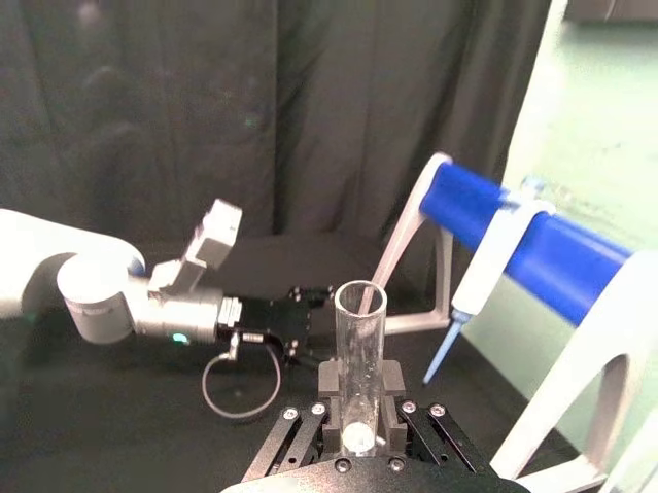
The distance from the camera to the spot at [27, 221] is 40.5 centimetres.
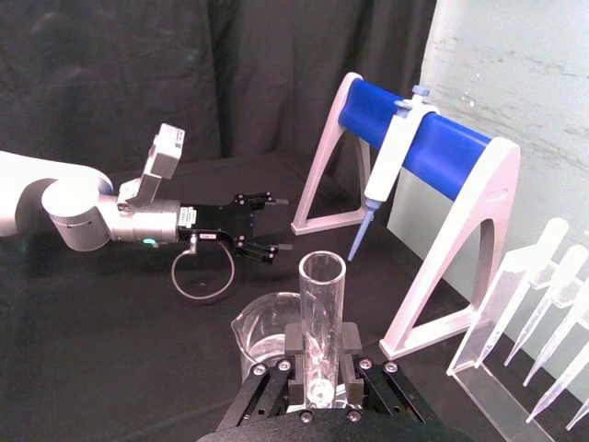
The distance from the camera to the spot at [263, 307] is 36.4 centimetres.
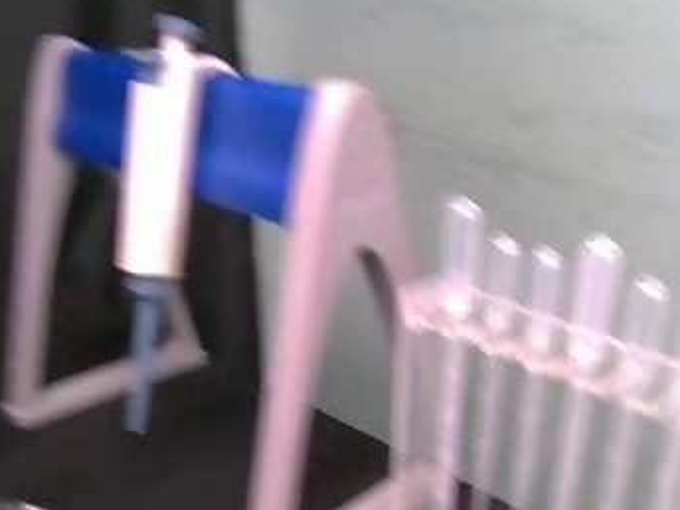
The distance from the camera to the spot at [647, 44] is 64.7 centimetres.
